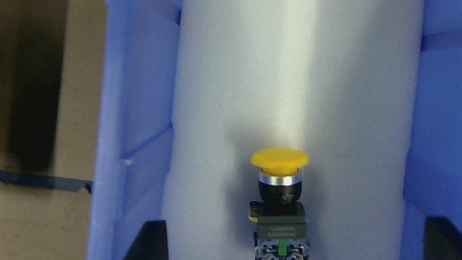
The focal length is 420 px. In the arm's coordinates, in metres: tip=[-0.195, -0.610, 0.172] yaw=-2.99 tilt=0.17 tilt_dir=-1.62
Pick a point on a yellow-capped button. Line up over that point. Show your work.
Yellow-capped button: at (277, 162)
Where the gripper would land: (275, 173)
Gap right in the picture ~ 0.001 m
Gap up in the picture ~ 0.007 m
Picture right, in the arm's axes = (cos(yaw), sin(yaw)) = (cos(-2.99), sin(-2.99)) = (-0.989, -0.151)
Picture up, in the arm's axes = (-sin(yaw), cos(yaw)) = (0.151, -0.989)
Move = gap right * picture right + gap up * picture up = 0.001 * (-0.989, -0.151) + 0.007 * (0.151, -0.989) = (0.000, -0.007) m
New position = tip + move = (-0.195, -0.610) + (0.000, -0.007) = (-0.195, -0.617) m
Distance to move = sqrt(0.000**2 + (-0.007)**2) = 0.007 m
Lined up to begin with (within 0.02 m)? 0.007 < 0.02, so yes
